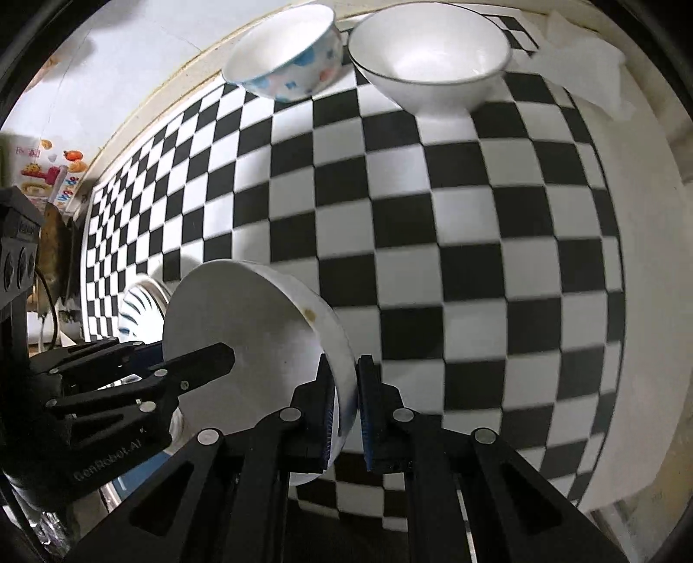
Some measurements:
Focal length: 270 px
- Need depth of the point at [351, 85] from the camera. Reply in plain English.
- 19 centimeters from the camera.
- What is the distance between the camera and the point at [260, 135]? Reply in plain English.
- About 22 centimeters.
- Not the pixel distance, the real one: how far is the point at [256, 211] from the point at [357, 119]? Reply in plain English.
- ~12 centimeters
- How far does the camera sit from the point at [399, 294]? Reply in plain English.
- Its depth is about 18 centimeters.
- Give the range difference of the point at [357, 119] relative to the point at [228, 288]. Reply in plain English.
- The gap is 5 centimeters.
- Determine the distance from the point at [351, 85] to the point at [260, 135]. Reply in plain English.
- 10 centimeters
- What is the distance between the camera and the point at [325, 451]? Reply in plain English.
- The camera is 6 centimeters from the point at [325, 451].
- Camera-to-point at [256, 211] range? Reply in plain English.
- Looks like 22 centimeters.
